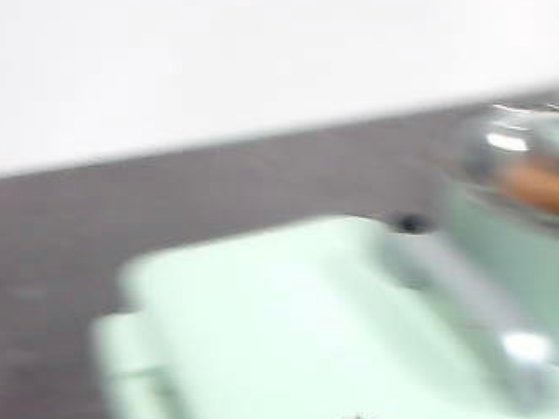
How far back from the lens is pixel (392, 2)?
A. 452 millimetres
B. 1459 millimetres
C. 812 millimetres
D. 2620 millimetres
C
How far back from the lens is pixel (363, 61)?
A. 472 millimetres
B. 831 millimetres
B
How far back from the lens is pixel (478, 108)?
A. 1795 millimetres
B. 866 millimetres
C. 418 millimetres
B
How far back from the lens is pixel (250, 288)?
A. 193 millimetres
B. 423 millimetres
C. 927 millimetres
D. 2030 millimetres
B
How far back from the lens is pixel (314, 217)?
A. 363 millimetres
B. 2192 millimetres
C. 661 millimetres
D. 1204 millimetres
C
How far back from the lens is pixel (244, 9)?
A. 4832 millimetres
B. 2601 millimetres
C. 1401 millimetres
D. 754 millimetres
D
